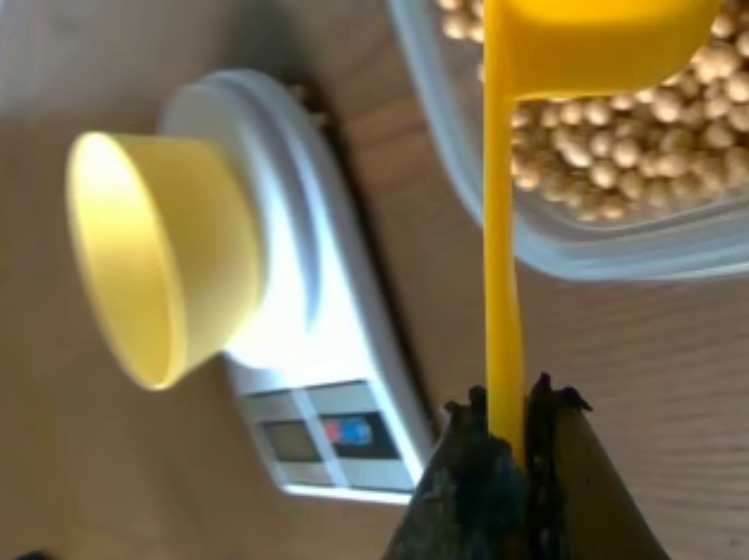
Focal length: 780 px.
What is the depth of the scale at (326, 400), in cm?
37.2
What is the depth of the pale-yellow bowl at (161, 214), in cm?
32.9
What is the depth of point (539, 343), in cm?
28.3
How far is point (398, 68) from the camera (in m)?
0.31
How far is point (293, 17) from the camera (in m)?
0.36
